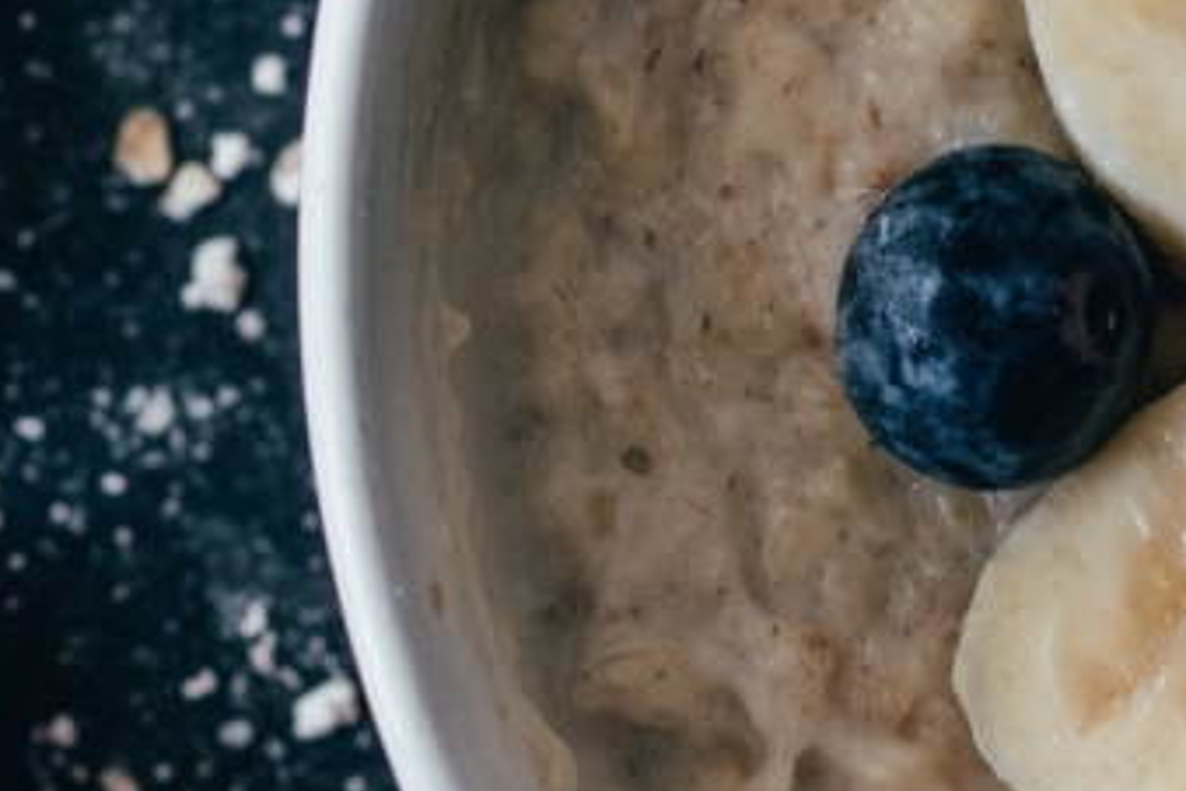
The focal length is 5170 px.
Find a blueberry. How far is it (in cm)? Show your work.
Pixel: (991, 320)
Edge pixels: (963, 488), (1023, 152)
Apparent size = sqrt((1023 - 963)**2 + (488 - 152)**2) = 341 px
Actual size ~ 1.4 cm
Distance = focal length * actual size / apparent size = 5170 * 1.4 / 341 = 21.2 cm
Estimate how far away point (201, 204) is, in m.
0.28
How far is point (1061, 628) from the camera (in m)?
0.22
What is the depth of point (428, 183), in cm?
22.5
